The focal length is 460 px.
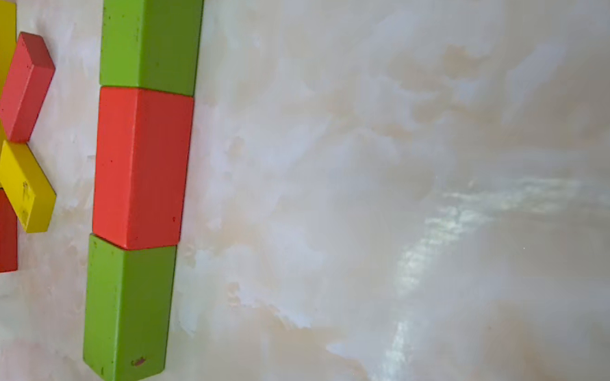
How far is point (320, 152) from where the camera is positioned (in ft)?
0.53

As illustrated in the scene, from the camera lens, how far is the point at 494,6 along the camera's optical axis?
0.14m

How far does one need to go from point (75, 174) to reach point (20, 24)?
12.2 centimetres

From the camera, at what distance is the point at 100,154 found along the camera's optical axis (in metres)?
0.18

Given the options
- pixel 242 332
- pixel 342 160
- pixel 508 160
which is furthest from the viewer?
pixel 242 332

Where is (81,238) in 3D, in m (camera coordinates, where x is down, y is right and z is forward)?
(0.025, -0.130, 0.248)

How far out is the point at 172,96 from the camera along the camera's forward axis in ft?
0.60

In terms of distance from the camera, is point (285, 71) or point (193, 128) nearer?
point (285, 71)

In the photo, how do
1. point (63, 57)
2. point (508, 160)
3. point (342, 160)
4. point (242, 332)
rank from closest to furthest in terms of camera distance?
point (508, 160) → point (342, 160) → point (242, 332) → point (63, 57)

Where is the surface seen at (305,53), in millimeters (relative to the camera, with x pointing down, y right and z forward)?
(-42, -2, 166)

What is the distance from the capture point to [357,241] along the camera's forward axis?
6.07 inches

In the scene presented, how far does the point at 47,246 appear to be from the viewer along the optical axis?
274 millimetres

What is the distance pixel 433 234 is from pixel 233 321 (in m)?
0.08

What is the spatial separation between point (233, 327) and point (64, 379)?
164mm

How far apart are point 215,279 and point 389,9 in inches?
4.16

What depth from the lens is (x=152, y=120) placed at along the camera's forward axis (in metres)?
0.18

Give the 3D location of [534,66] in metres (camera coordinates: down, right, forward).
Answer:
(-0.026, 0.051, 0.133)

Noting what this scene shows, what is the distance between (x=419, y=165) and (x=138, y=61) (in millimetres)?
103

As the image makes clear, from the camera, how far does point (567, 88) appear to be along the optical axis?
129 mm

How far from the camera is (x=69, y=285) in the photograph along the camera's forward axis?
256 mm

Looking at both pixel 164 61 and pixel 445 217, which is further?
pixel 164 61

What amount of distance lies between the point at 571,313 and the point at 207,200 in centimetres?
12.1

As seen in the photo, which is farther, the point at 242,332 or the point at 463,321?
the point at 242,332
